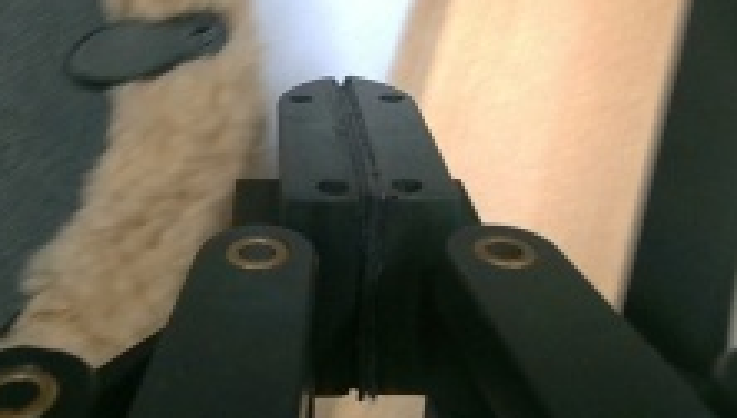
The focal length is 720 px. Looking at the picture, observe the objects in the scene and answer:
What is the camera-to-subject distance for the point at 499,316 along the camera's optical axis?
0.07 metres

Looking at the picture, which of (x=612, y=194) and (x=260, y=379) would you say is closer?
(x=260, y=379)

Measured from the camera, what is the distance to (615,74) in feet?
0.51

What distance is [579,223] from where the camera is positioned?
141 millimetres

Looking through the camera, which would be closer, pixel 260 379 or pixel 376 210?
pixel 260 379

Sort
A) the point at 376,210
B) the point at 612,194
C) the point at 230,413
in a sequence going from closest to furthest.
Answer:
the point at 230,413 → the point at 376,210 → the point at 612,194

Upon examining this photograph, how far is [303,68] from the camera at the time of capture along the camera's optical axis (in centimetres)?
15.0

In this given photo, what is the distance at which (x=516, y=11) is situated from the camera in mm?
150

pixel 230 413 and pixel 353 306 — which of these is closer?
pixel 230 413

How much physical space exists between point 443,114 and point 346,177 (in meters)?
0.05

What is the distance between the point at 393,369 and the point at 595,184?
7.1 centimetres

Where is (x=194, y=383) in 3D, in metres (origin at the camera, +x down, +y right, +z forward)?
(0.014, -0.014, 0.059)

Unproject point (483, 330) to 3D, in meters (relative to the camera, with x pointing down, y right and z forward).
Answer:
(0.011, 0.010, 0.070)

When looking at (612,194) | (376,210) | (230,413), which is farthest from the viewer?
(612,194)

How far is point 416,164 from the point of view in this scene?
9.3 cm

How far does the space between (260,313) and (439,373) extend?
0.03 m

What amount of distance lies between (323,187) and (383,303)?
0.02 m

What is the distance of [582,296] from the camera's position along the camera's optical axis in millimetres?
72

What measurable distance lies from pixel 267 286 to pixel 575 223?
0.281 ft

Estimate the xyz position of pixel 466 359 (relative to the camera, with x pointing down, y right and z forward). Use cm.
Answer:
(1.5, 1.0, 7.6)

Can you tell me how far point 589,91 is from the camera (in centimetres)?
15.0

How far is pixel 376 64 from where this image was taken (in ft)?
0.50
